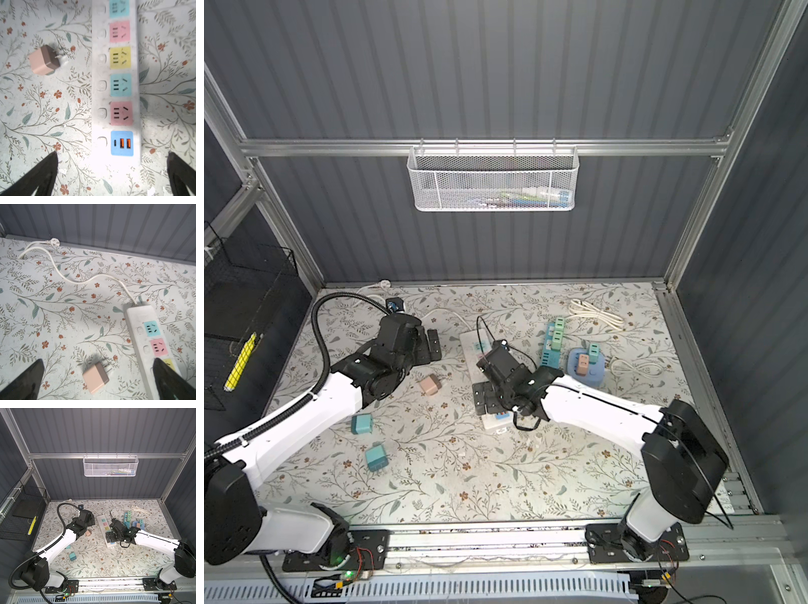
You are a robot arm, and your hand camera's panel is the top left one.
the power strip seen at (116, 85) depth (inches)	6.9
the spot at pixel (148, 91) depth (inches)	7.3
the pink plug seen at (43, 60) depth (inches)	8.7
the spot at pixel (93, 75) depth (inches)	7.4
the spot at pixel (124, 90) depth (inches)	6.7
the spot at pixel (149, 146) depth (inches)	7.1
